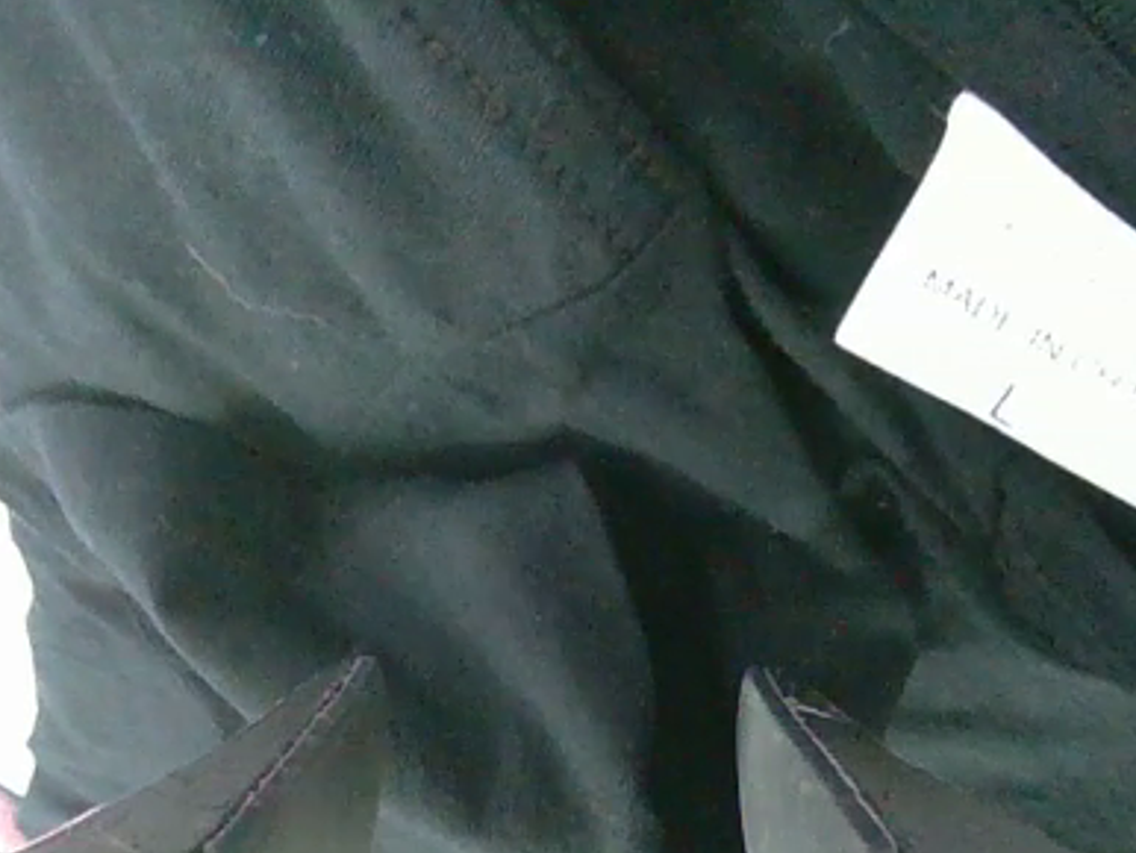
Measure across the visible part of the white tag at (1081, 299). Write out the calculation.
Actual size ≈ 2.0 cm
Opposite edges: (1007, 435), (1124, 221)
Size in the image = sqrt((1124 - 1007)^2 + (435 - 221)^2) = 244 px
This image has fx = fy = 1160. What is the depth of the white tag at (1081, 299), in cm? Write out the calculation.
Distance = focal length * actual size / size in the image = 1160 * 2.0 / 244 = 9.5 cm
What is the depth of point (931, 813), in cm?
9.2
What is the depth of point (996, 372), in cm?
9.9
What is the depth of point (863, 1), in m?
0.091
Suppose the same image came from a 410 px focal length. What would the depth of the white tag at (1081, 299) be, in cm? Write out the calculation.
Distance = focal length * actual size / size in the image = 410 * 2.0 / 244 = 3.4 cm
